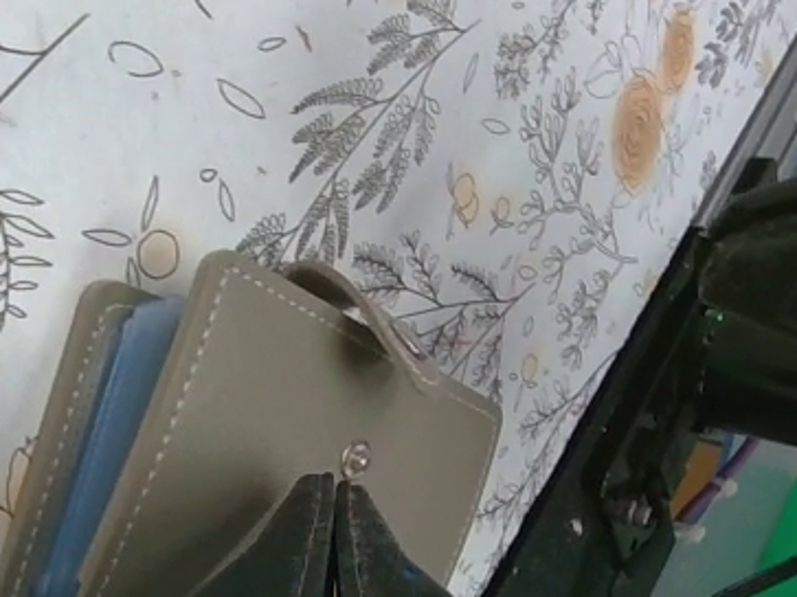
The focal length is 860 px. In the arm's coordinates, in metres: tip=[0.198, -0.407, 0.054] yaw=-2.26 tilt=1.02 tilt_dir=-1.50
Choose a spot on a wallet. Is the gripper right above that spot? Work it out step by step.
Wallet: pixel (192, 409)
Where the gripper would land: (188, 452)
Error right in the image ≈ -0.019 m
Error up in the image ≈ 0.017 m
Image right, in the arm's axes = (cos(yaw), sin(yaw)) = (cos(-2.26), sin(-2.26)) = (-0.636, -0.772)
Image up, in the arm's axes = (-sin(yaw), cos(yaw)) = (0.772, -0.636)
Move = error right * image right + error up * image up = -0.019 * (-0.636, -0.772) + 0.017 * (0.772, -0.636) = (0.025, 0.004) m
Goal = tip + move = (0.198, -0.407) + (0.025, 0.004) = (0.223, -0.403) m
Length of the move = sqrt(0.025^2 + 0.004^2) = 0.025 m
Lined up (within 0.02 m)? 0.025 >= 0.02, so no
